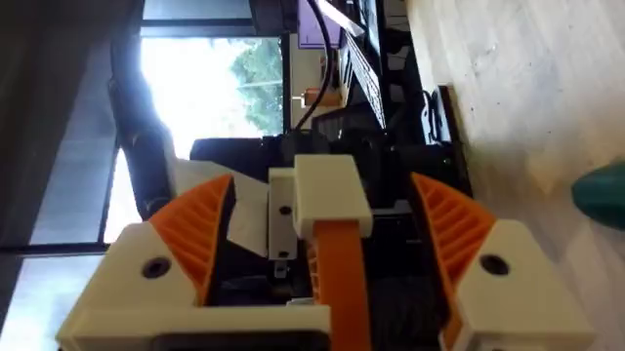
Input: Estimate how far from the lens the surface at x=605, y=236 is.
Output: 202 mm
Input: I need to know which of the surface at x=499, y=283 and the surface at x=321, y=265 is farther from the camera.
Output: the surface at x=321, y=265
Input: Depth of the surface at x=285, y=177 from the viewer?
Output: 202 mm
